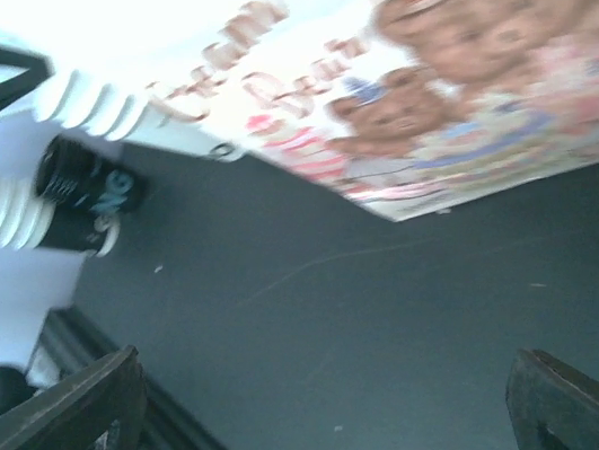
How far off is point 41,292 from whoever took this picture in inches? 30.0 inches
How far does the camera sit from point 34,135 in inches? 28.3 inches
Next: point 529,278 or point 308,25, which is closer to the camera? point 308,25
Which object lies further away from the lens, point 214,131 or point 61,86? point 61,86
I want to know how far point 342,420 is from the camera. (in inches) 12.0 inches
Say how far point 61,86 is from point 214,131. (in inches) 6.5 inches
